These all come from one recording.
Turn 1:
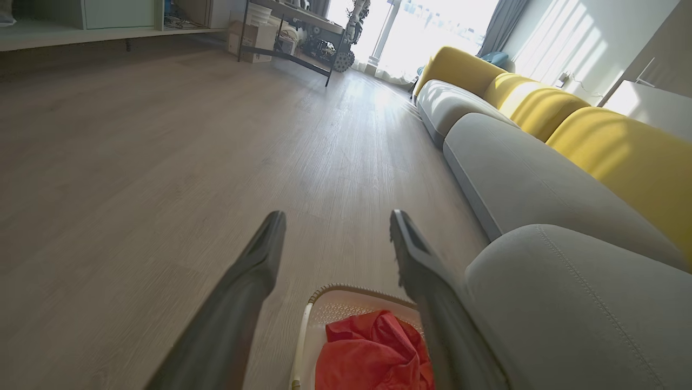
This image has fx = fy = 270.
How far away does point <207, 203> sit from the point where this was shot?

About 0.76 metres.

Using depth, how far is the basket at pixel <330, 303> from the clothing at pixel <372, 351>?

About 0.11 metres.

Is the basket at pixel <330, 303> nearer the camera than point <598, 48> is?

Yes.

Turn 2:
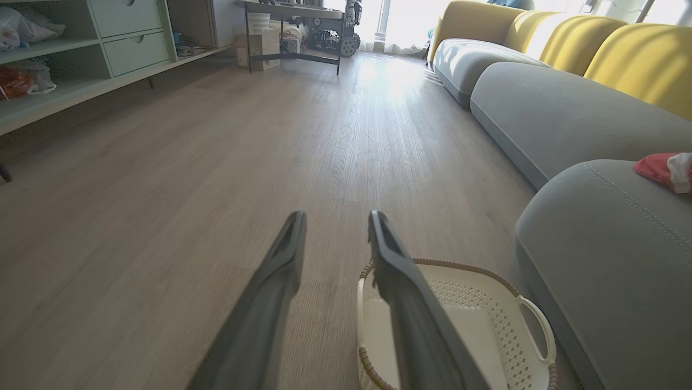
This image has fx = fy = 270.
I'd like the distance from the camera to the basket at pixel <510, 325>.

About 0.47 metres.

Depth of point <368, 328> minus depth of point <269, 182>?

About -0.46 metres.

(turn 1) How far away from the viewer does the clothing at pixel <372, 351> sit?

About 0.43 metres.

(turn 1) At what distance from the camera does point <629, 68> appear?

About 1.67 metres.

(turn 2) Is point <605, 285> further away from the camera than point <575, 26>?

No.

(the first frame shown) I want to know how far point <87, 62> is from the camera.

About 1.22 metres.

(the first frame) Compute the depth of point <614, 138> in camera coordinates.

About 1.28 metres.

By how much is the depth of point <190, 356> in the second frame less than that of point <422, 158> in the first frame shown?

1.20 metres.

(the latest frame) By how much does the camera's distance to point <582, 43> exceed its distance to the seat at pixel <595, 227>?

About 1.10 metres.

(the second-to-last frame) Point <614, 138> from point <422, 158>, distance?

About 0.97 metres.

